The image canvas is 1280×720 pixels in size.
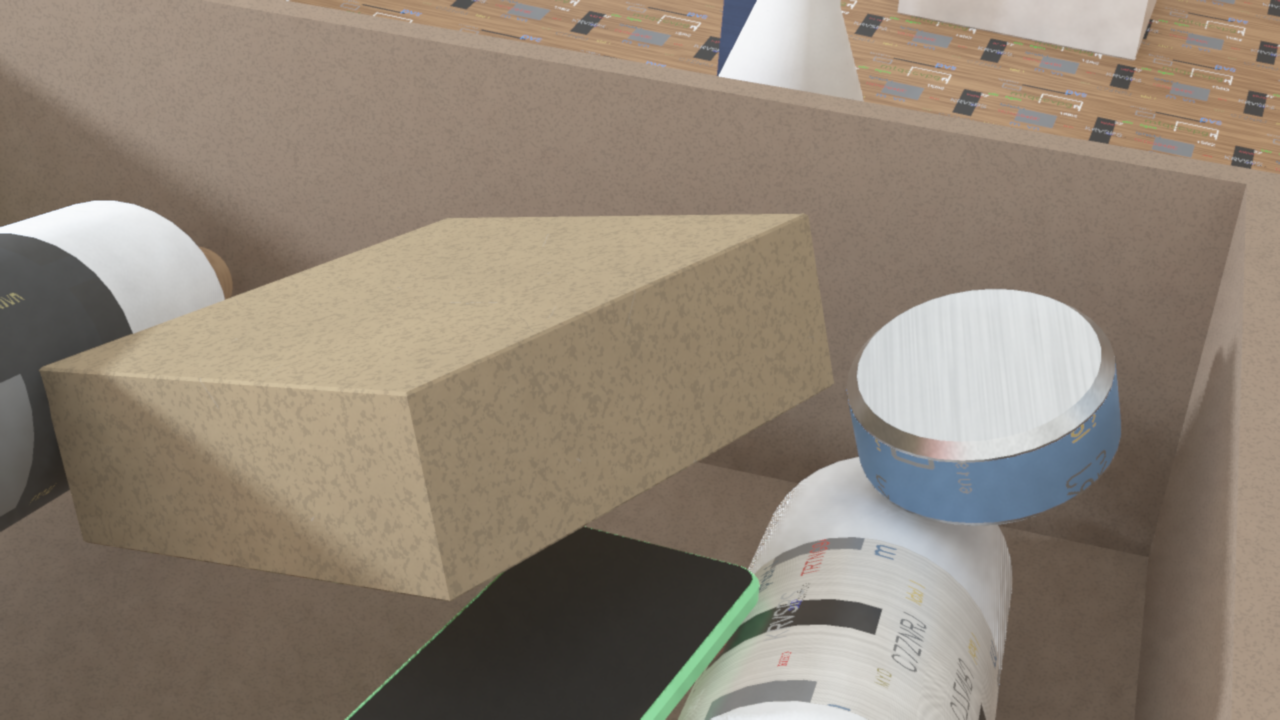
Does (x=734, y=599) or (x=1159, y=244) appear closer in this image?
(x=734, y=599)

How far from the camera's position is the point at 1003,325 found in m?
0.651

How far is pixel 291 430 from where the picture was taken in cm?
51.9

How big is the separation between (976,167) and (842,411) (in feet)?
0.397

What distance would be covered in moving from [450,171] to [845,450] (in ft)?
0.627

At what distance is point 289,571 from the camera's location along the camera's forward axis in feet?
1.768

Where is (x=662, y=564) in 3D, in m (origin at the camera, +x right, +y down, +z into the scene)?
(0.007, 0.060, 0.594)

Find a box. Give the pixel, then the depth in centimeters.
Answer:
(442, 395), 49.5 centimeters

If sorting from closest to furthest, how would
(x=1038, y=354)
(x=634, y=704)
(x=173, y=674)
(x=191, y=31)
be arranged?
(x=634, y=704), (x=1038, y=354), (x=173, y=674), (x=191, y=31)

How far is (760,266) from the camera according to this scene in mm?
592

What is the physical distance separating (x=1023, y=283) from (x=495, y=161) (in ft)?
0.673

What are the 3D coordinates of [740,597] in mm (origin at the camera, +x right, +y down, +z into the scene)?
(29, 68, 579)

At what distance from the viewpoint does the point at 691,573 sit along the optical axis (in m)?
0.590

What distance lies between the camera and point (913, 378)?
0.640 m

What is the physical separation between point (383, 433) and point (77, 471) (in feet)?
0.458

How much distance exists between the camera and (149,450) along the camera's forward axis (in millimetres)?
563

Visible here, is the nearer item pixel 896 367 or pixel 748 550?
pixel 896 367

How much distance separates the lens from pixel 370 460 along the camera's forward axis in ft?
1.649
